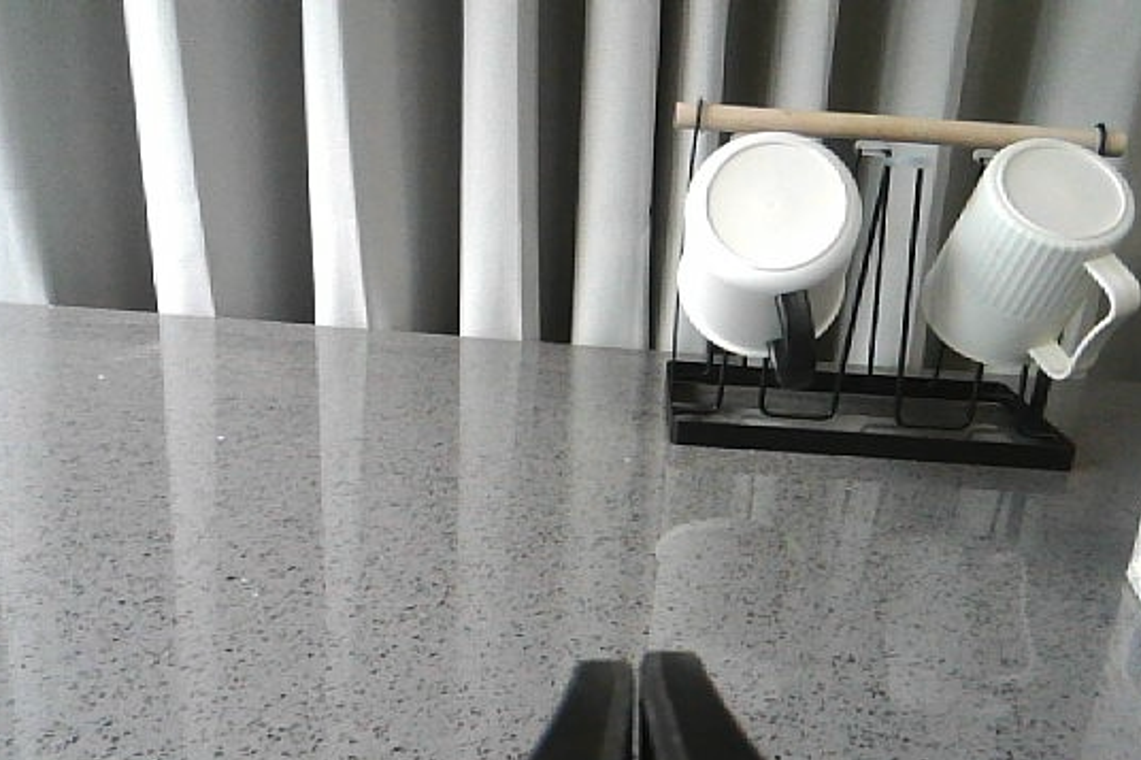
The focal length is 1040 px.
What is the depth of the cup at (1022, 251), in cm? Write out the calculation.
Actual size: about 9.6 cm
Opposite edges: (961, 217), (1132, 312)
Size in the image = sqrt((1132 - 961)^2 + (312 - 217)^2) = 196 px
Depth = focal length * actual size / size in the image = 1040 * 9.6 / 196 = 50.9 cm
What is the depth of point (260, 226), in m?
0.760
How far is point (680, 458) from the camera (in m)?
0.551
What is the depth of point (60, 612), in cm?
36.6
